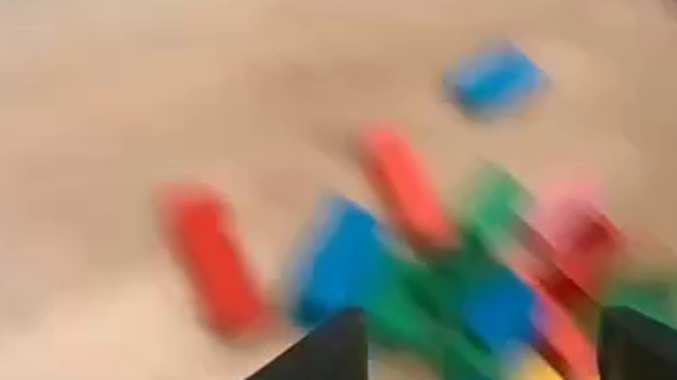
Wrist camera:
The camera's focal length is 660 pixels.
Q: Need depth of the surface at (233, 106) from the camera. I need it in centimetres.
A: About 39 centimetres
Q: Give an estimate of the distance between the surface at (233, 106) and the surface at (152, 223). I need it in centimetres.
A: About 9 centimetres
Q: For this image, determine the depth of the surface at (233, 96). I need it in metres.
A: About 0.39 metres
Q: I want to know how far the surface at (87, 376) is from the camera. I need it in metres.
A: About 0.29 metres
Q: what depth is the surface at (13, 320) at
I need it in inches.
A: About 11 inches
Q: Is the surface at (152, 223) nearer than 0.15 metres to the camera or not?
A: No
